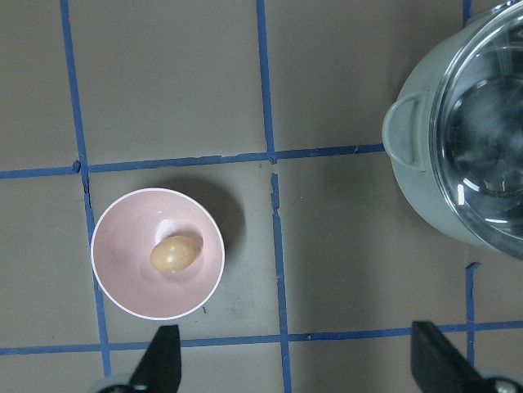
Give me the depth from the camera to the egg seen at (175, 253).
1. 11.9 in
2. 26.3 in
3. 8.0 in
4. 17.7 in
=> 4
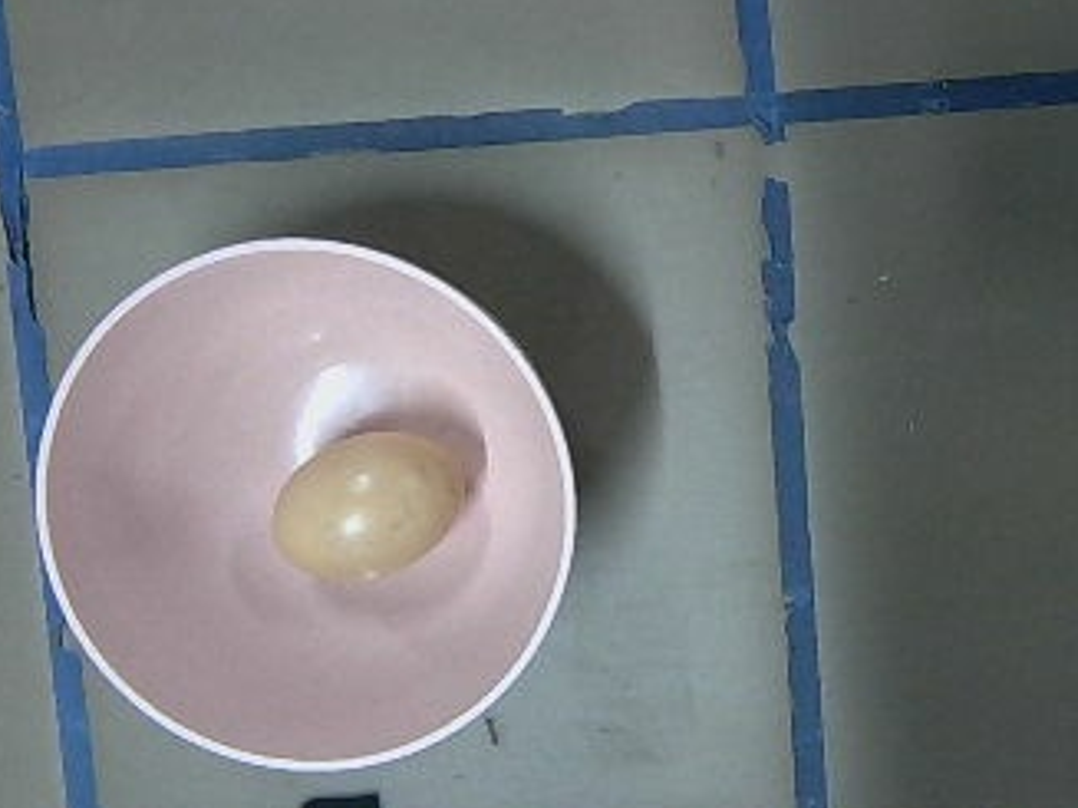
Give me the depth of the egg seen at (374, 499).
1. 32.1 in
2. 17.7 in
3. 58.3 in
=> 2
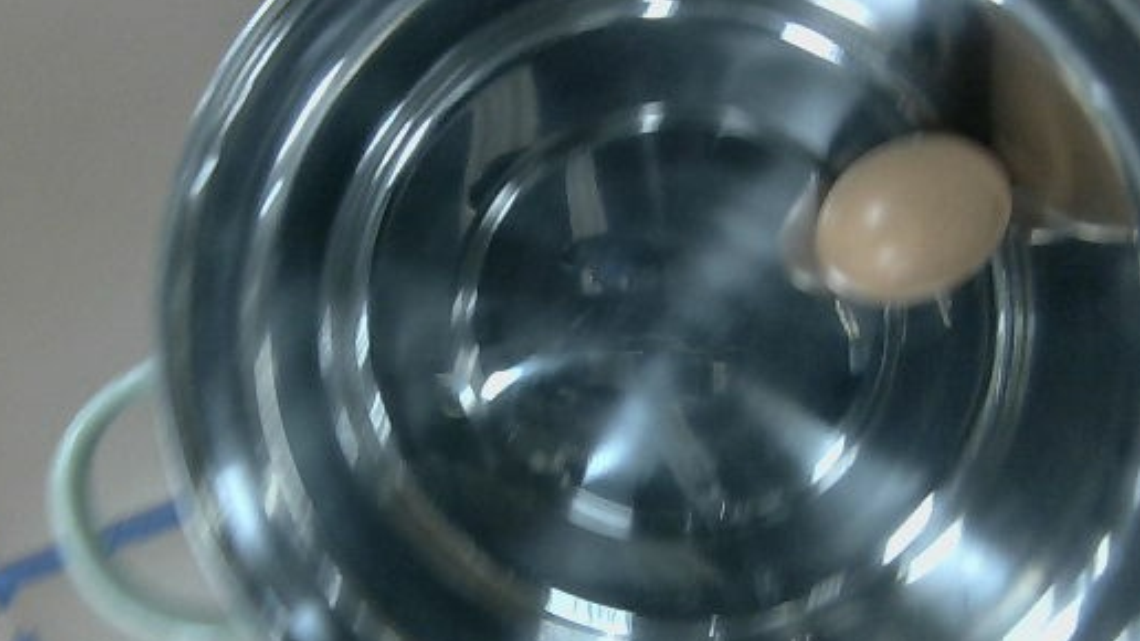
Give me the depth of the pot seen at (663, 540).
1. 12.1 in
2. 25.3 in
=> 1
